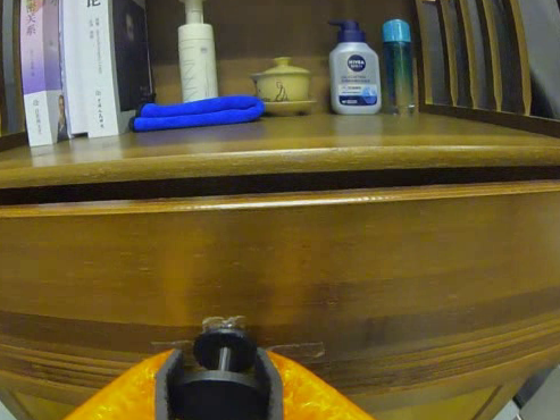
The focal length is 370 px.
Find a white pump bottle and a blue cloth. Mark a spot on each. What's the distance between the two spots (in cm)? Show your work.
White pump bottle: pixel (198, 33), depth ≈ 38.9 cm
Blue cloth: pixel (223, 109), depth ≈ 36.9 cm
Offset in the image plane ≈ 12.3 cm
Depth offset = 38.9 - 36.9 = 2.0 cm
Total distance = sqrt(offset in the image plane^2 + depth offset^2) = sqrt(12.3^2 + 2.0^2) = 12.5 cm
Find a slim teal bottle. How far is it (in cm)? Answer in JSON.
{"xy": [399, 103], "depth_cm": 41.5}
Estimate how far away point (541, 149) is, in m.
0.18
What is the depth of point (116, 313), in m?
0.15
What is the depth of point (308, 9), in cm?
45.5
